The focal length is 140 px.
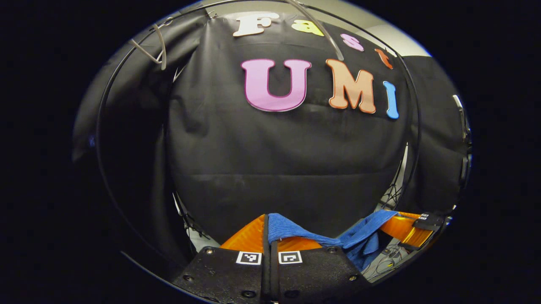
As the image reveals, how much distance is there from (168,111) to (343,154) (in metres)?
0.81

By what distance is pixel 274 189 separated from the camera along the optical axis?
569mm

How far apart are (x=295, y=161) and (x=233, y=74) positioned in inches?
19.69

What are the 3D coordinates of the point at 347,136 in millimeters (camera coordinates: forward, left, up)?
(548, -357, 95)

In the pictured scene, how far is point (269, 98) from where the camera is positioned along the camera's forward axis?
0.49 m

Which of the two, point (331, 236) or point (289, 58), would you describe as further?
point (331, 236)

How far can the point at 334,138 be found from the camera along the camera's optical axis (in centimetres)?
55.0

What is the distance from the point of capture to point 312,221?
642 millimetres

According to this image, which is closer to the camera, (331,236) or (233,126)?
(233,126)

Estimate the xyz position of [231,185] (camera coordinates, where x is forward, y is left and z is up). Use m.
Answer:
(0.542, 0.165, -0.148)

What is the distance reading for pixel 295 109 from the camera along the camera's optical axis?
0.51 metres

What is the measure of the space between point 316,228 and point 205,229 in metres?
0.65

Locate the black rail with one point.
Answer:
(98, 139)

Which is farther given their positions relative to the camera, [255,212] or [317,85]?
[255,212]

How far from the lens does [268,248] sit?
74mm

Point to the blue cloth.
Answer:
(295,230)

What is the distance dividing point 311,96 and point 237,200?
599 mm

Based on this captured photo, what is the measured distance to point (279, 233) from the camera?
0.09 metres

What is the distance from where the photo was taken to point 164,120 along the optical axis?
0.43 meters
